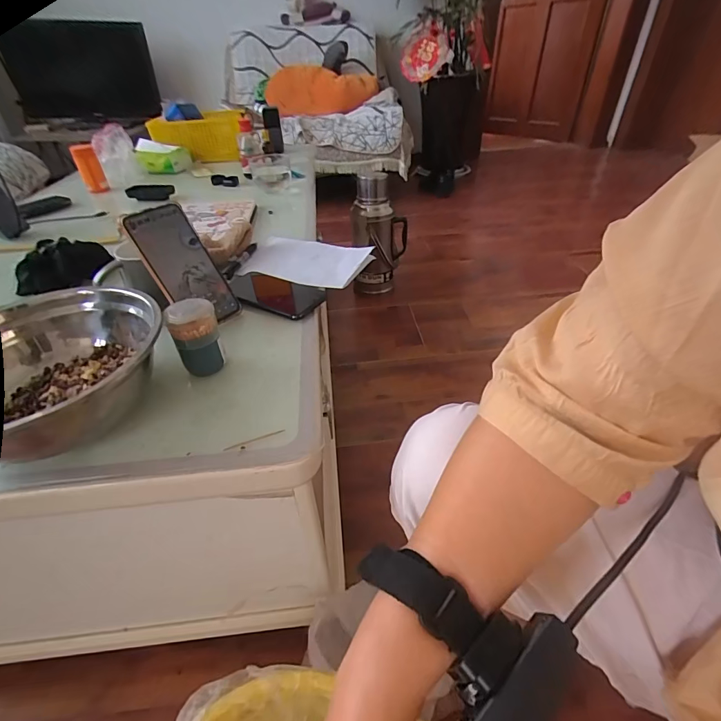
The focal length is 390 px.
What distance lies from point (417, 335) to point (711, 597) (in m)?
1.005

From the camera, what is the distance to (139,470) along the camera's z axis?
0.336m

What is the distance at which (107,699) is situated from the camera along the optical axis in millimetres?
579

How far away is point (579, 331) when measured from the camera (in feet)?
0.754

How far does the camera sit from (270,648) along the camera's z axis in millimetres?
622

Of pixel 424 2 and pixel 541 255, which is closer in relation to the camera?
pixel 541 255

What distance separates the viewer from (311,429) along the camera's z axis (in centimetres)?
36.1

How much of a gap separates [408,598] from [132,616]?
547 millimetres

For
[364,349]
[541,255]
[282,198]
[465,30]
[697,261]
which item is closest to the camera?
[697,261]

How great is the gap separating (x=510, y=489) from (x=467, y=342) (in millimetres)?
1020

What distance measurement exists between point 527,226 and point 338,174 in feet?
3.196

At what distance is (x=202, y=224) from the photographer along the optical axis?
2.537ft

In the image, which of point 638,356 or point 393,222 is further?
point 393,222

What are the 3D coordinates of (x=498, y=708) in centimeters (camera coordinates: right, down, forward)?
(6.3, 16.0, 18.3)

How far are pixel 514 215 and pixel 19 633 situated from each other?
2154 mm

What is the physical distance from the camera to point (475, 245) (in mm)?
1732

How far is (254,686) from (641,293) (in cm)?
45.1

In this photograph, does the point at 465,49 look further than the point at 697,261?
Yes

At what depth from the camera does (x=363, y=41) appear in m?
2.088

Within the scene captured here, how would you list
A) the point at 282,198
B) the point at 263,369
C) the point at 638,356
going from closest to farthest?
the point at 638,356, the point at 263,369, the point at 282,198

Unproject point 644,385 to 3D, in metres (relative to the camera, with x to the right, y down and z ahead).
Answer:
(0.147, 0.013, 0.205)

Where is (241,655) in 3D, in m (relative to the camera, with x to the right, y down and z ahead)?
(-0.185, 0.459, 0.613)

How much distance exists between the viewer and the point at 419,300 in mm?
1418
